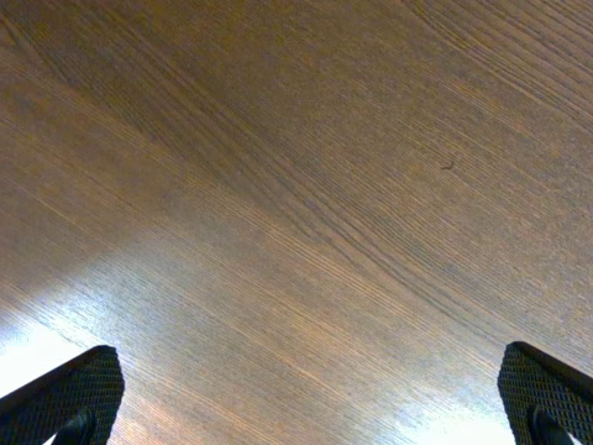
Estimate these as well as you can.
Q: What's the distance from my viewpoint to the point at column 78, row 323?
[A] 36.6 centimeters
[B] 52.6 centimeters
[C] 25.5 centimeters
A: [A]
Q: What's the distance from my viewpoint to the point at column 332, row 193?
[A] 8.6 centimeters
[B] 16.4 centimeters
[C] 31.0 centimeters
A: [C]
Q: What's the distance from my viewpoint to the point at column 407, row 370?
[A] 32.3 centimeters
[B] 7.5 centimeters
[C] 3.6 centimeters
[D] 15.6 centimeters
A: [A]
